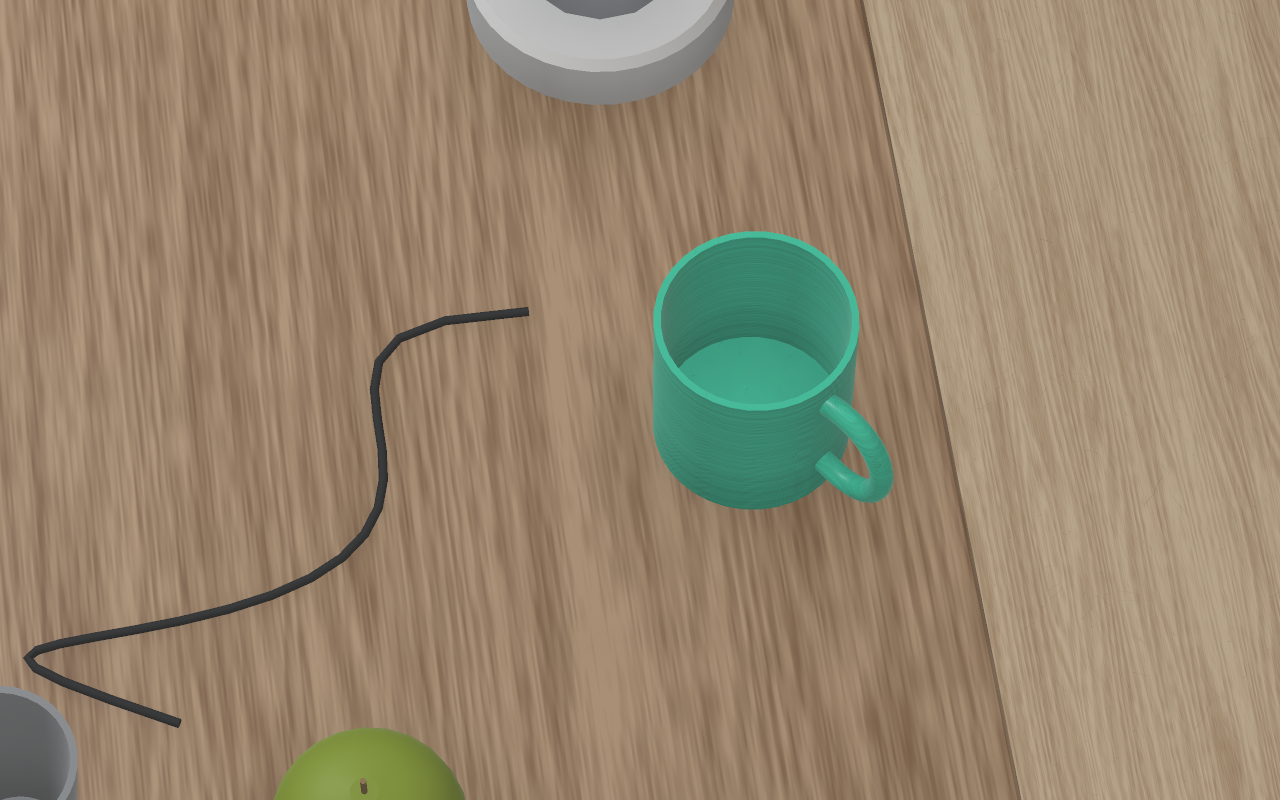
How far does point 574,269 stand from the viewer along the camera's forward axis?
191.2cm

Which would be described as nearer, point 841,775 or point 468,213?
point 841,775

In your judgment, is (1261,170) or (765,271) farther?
(1261,170)

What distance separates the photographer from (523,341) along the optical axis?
1.895m

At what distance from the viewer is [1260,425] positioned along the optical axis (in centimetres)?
277.6

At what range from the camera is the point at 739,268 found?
6.032 ft

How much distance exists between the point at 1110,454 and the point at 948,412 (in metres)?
0.105

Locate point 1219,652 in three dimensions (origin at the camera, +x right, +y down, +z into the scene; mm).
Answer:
(356, 155, 2701)

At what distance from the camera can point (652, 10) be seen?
1934 mm

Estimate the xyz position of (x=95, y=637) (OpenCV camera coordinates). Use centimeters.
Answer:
(-22.6, 9.8, 182.4)

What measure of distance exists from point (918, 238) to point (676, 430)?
1.034 m

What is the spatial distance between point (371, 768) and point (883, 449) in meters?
0.249

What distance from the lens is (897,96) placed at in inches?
113.84

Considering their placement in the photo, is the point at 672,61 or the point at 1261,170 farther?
the point at 1261,170

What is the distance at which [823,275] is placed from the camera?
1.820 m

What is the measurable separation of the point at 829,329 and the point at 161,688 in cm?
31.7

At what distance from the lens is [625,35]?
192.8 centimetres

